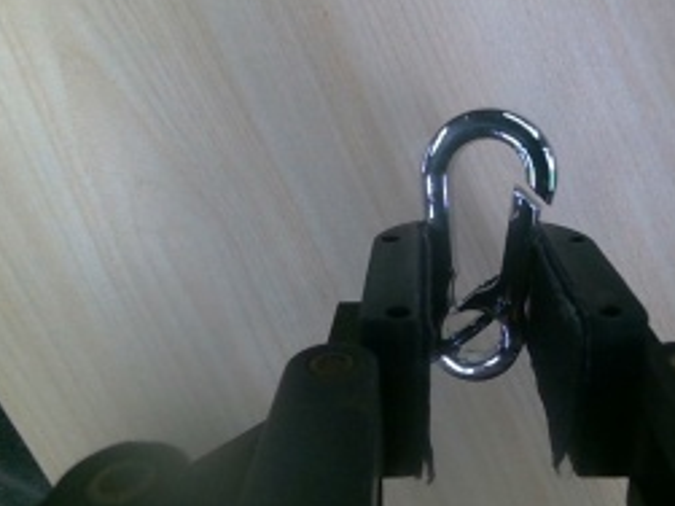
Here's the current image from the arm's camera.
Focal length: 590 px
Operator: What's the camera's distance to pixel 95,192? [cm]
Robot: About 16.8 centimetres from the camera.
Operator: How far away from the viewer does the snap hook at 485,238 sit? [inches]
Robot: The snap hook at 485,238 sits about 6.0 inches away.
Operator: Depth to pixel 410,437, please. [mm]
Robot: Approximately 74 millimetres.
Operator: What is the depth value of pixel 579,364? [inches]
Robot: It's about 2.8 inches away.
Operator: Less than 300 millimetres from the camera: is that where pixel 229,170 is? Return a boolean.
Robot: True
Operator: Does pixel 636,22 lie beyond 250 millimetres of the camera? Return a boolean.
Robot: False
